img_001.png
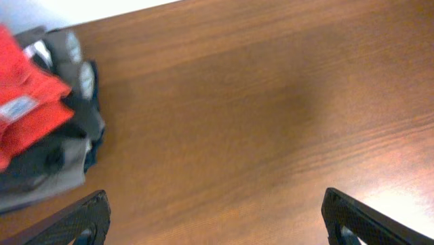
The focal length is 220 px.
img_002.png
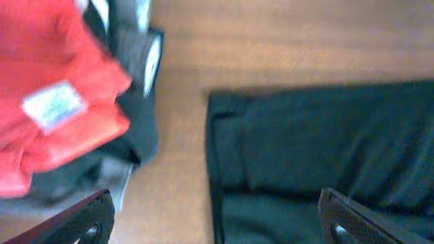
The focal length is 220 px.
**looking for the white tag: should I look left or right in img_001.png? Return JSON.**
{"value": "left"}

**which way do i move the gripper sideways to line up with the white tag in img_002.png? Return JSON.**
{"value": "left"}

